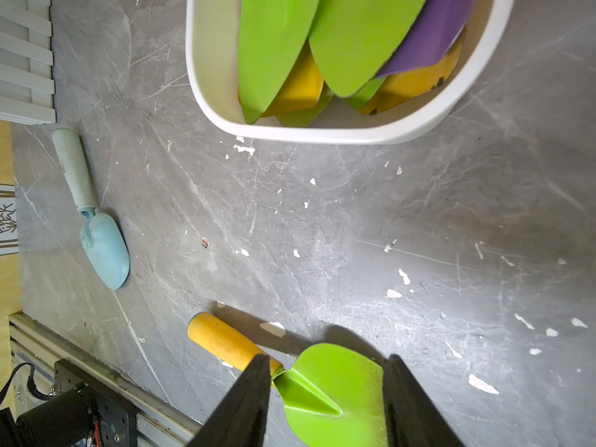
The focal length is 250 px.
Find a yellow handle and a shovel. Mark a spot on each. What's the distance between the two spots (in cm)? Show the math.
Yellow handle: pixel (223, 342), depth ≈ 21.1 cm
Shovel: pixel (102, 239), depth ≈ 30.2 cm
Offset in the image plane ≈ 19.7 cm
Depth offset = 30.2 - 21.1 = 9.1 cm
Total distance = sqrt(offset in the image plane^2 + depth offset^2) = sqrt(19.7^2 + 9.1^2) = 21.7 cm
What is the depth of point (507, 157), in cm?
14.3
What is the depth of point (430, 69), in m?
0.12
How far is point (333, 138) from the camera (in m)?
0.12
